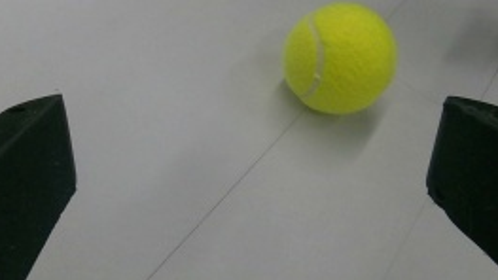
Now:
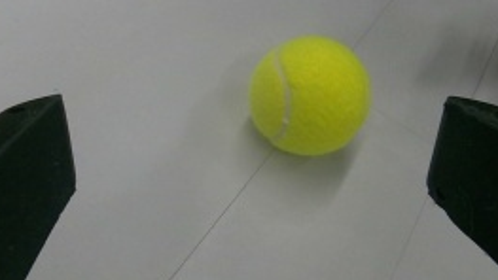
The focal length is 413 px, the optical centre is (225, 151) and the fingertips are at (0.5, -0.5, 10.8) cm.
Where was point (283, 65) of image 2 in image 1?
[316, 26]
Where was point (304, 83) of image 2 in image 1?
[336, 40]
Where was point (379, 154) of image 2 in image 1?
[403, 120]
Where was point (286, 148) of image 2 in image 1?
[317, 106]
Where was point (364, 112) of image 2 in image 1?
[391, 72]
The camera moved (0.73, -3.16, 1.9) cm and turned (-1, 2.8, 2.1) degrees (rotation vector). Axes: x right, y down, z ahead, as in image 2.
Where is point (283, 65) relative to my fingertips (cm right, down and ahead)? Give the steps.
In image 1: (316, 26)
Lens distortion: small
Corrected for the turn = (316, 26) rotated by (1, -2.8, -2.1) degrees = (291, 16)
Shift in y = 16 - 65 = -49 px
Pixels from centre = 16 - 151 = -135 px
Depth = (focal length * move down - pixels from centre * move ahead) / shift = (413 * (-3.16) - (-135) * 1.9) / (-49) = (-1305.08 - (-256.5)) / (-49) = -1048.58 / (-49) = 21.4 cm
Right of the camera = (x - centre x) * depth / focal length = (283 - 225) * 21.4 / 413 = 3.0 cm
Down from the camera = (y - centre y) * depth / focal length = (65 - 151) * 21.4 / 413 = -4.5 cm
From the fingertips = (right, down, depth) - fingertips = (3.0, -4.5, 21.4) - (0.5, -0.5, 10.8) = (2.5, -4.0, 10.6) cm
Would closing now pinch that exact spot? no
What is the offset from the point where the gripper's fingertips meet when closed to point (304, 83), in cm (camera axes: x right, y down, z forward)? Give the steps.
In image 1: (336, 40)
Lens distortion: small
Corrected for the turn = (336, 40) rotated by (1, -2.8, -2.1) degrees = (311, 30)
Shift in y = 30 - 83 = -53 px
Pixels from centre = 30 - 151 = -121 px
Depth = (focal length * move down - pixels from centre * move ahead) / shift = (413 * (-3.16) - (-121) * 1.9) / (-53) = (-1305.08 - (-229.9)) / (-53) = -1075.18 / (-53) = 20.3 cm
Right of the camera = (x - centre x) * depth / focal length = (304 - 225) * 20.3 / 413 = 3.9 cm
Down from the camera = (y - centre y) * depth / focal length = (83 - 151) * 20.3 / 413 = -3.3 cm
From the fingertips = (right, down, depth) - fingertips = (3.9, -3.3, 20.3) - (0.5, -0.5, 10.8) = (3.4, -2.8, 9.5) cm
Would closing now pinch that exact spot? no
